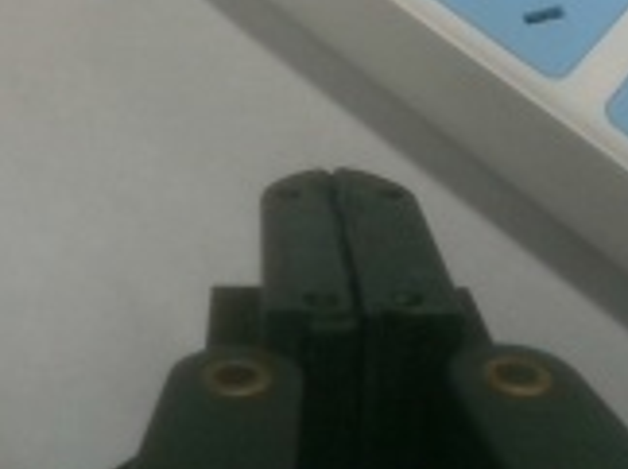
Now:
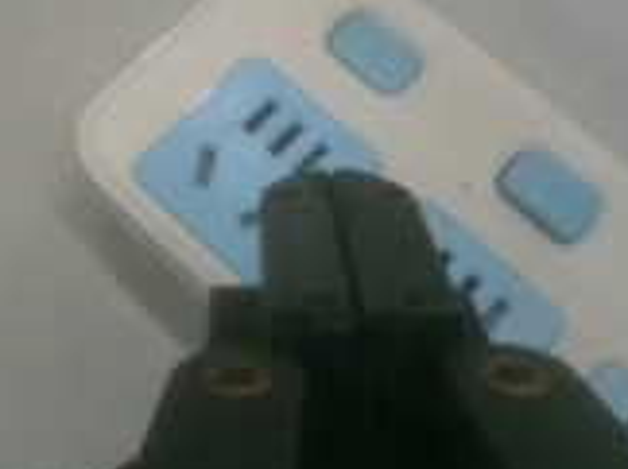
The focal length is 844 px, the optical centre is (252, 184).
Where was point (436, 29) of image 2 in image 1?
out of view
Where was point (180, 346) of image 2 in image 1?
[276, 61]
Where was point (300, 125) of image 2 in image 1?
out of view
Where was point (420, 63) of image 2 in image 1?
out of view
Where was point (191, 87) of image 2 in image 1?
out of view
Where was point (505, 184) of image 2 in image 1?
out of view
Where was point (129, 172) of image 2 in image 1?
out of view
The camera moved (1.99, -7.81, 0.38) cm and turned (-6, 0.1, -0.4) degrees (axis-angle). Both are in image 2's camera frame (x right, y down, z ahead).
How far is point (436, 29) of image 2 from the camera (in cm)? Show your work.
In image 1: out of view, so can't triangulate
Estimated depth ~ 16.5 cm
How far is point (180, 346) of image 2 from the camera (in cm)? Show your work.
In image 1: (276, 61)
Lens distortion: small
Corrected for the turn = (276, 61) rotated by (6, -0.1, 0.4) degrees = (276, -31)
Parallax in y = -31 - 346 = -377 px
Pixels from centre = -31 - 184 = -215 px
Depth = (focal length * move down - pixels from centre * move ahead) / parallax = (844 * (-7.81) - (-215) * 0.38) / (-377) = (-6591.64 - (-81.7)) / (-377) = -6509.94 / (-377) = 17.3 cm
